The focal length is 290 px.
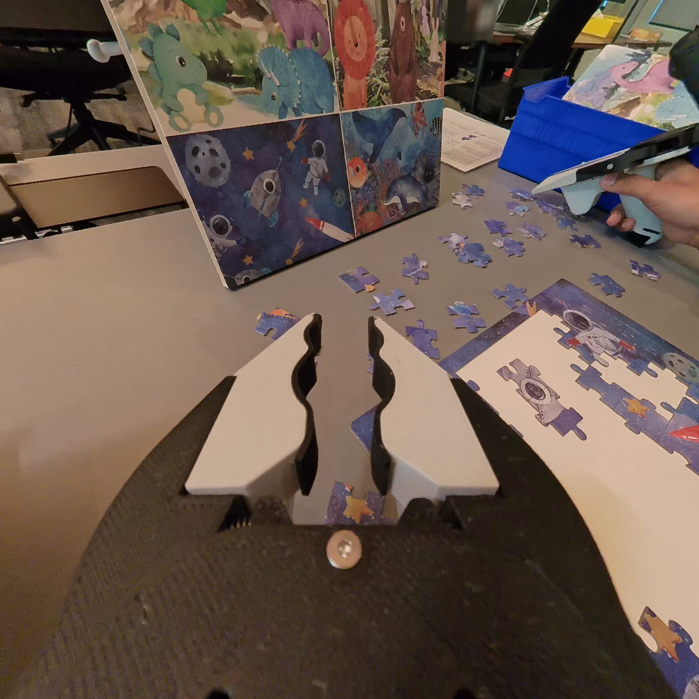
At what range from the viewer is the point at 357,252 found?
31.6 centimetres

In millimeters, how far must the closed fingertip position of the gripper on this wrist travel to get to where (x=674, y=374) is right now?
306

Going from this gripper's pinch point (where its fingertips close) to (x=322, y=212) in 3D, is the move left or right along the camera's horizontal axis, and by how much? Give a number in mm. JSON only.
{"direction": "left", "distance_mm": 26}

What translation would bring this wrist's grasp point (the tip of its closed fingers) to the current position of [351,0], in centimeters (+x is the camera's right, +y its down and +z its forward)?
(0.2, -26.2, 8.0)

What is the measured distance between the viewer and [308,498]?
16.8 cm

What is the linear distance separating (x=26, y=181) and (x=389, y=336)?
1.522 ft

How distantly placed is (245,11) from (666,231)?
49.3 cm

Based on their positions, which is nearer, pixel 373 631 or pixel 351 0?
pixel 373 631

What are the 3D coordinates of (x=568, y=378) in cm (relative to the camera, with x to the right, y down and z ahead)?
(18.0, 2.4, 24.2)

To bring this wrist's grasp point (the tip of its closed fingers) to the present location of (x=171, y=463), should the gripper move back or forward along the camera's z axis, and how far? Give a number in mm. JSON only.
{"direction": "back", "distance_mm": 84}

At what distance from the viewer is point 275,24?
20.7 cm

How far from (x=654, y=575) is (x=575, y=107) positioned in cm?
52.9

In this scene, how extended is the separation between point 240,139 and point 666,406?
1.284 feet

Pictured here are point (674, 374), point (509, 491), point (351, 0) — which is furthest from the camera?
point (674, 374)

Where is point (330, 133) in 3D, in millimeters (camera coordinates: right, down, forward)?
(-17, -193, 261)

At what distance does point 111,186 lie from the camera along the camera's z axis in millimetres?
339

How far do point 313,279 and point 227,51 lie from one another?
0.536ft

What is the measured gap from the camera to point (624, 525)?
17.8 cm

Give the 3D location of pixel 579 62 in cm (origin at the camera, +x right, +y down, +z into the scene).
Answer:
(248.7, -309.6, 316.7)

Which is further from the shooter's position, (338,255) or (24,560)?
(338,255)

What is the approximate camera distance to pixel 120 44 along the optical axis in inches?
6.62

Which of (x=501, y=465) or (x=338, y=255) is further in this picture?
(x=338, y=255)

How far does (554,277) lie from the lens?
32.6 cm

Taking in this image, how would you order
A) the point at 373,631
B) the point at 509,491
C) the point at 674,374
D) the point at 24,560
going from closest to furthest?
the point at 373,631, the point at 509,491, the point at 24,560, the point at 674,374

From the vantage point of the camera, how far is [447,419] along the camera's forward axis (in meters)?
0.080

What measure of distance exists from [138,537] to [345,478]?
0.439 ft

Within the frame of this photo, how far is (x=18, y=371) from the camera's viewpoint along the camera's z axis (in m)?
0.193
